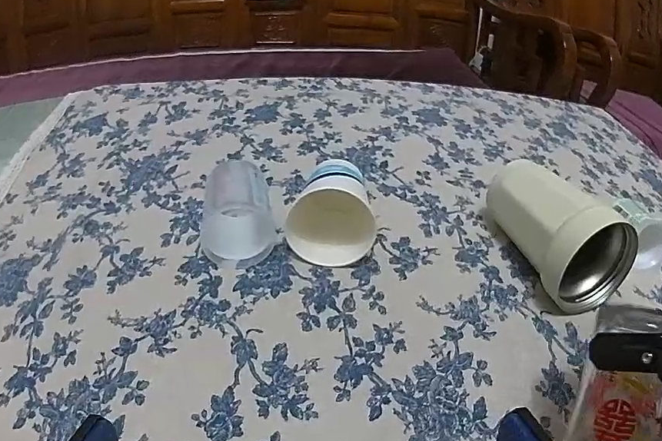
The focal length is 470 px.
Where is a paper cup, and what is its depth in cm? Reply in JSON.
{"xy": [331, 222], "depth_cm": 36.6}
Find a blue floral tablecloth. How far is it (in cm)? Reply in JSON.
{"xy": [311, 392], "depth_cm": 29.6}
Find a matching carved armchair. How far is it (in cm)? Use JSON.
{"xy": [586, 0], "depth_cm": 116.6}
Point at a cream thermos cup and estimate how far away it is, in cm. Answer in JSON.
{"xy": [563, 233], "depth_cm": 32.0}
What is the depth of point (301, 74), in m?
1.045
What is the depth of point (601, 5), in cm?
117.0
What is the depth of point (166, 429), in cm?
26.9
